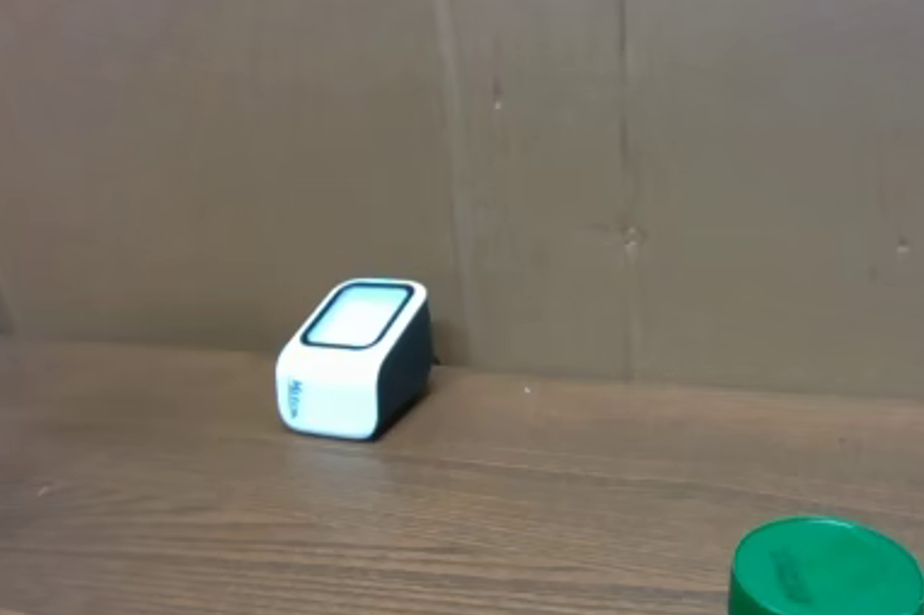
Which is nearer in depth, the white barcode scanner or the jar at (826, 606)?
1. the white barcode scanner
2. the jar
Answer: 2
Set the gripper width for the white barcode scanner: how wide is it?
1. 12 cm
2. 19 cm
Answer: 1
